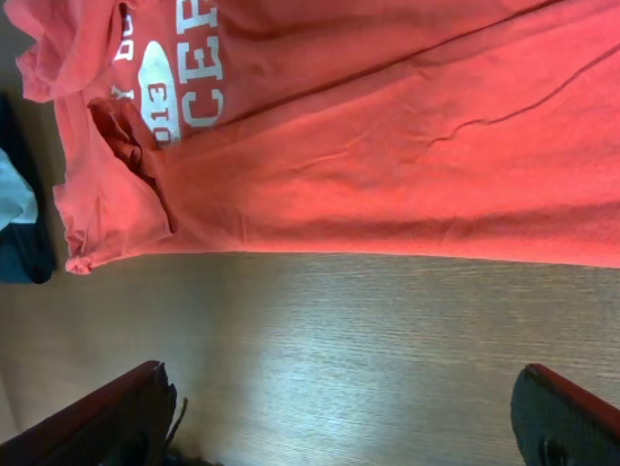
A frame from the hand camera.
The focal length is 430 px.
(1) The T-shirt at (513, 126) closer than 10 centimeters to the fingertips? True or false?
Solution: false
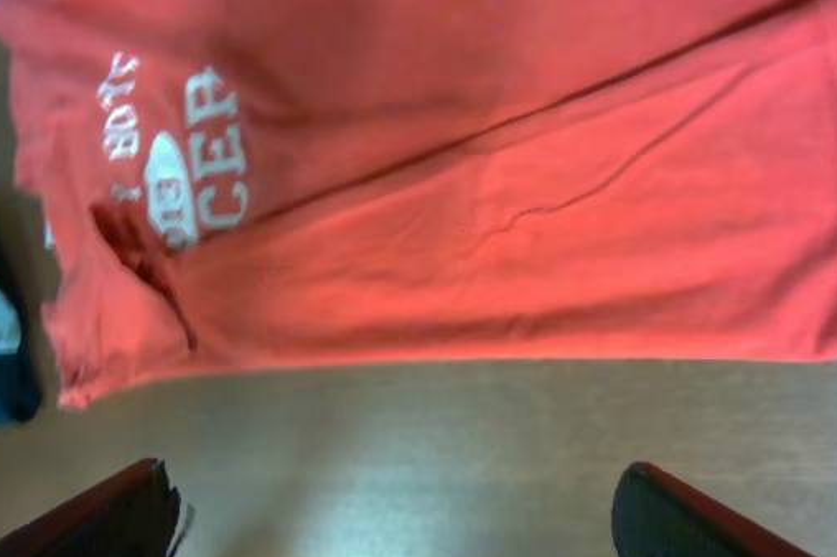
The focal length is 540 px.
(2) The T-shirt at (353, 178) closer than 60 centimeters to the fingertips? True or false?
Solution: true
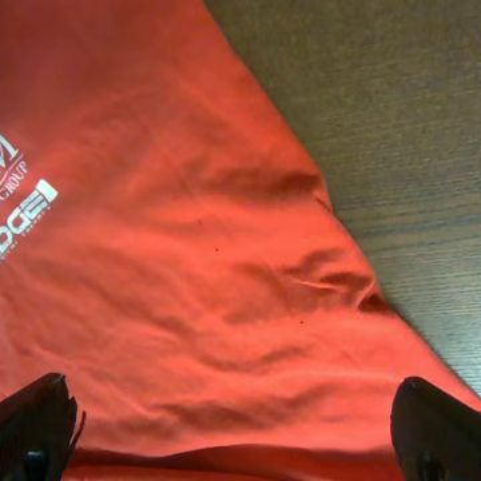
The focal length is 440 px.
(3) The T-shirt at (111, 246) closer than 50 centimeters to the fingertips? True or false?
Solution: true
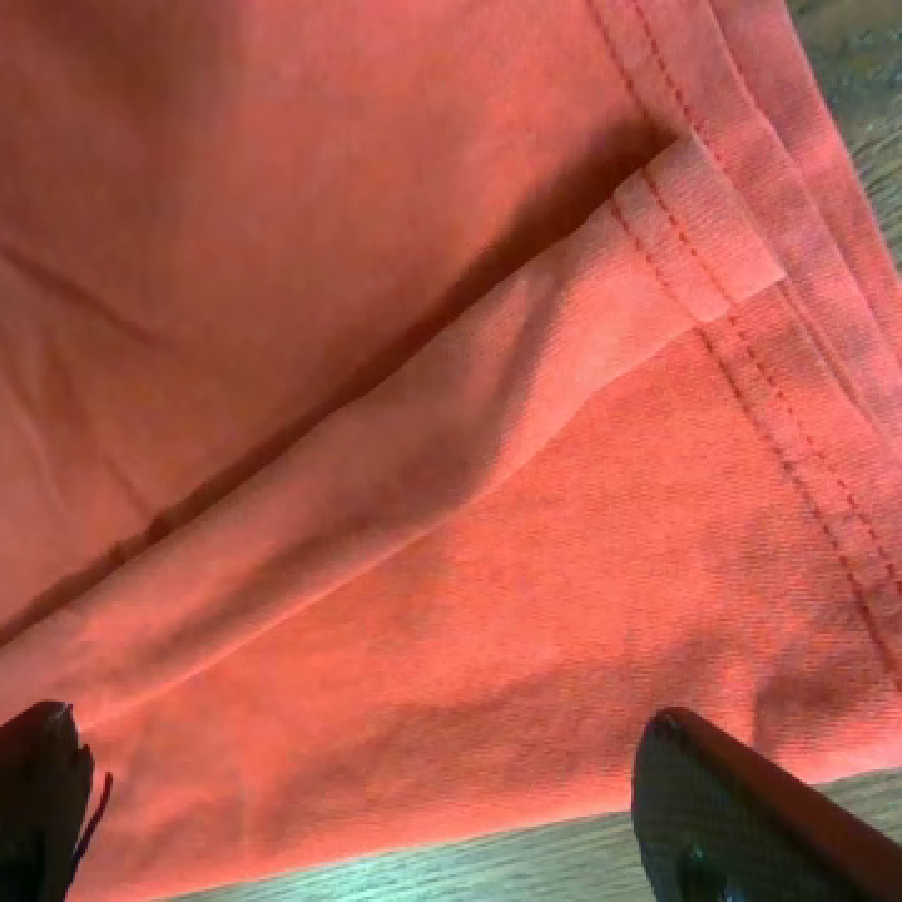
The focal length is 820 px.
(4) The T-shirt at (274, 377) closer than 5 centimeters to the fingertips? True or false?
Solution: false
